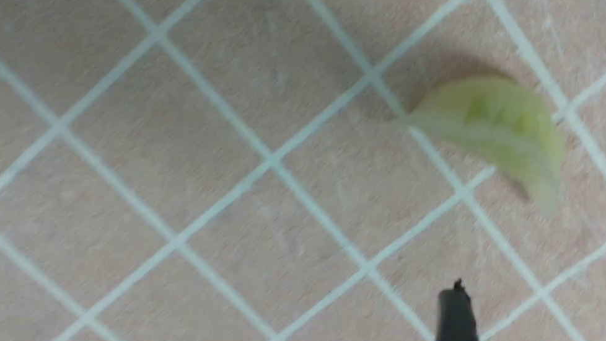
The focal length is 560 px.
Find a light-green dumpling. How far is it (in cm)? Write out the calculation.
Position in the image: (494, 130)
Edge pixels: (480, 158), (525, 87)
Size in pixels = √((525 - 480)² + (158 - 87)²) = 84 px
Actual size ≈ 2.5 cm
Distance = focal length × actual size / size in pixels = 560 × 2.5 / 84 = 16.7 cm
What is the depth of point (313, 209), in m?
0.184
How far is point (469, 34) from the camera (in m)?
0.172
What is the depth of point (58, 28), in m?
0.162
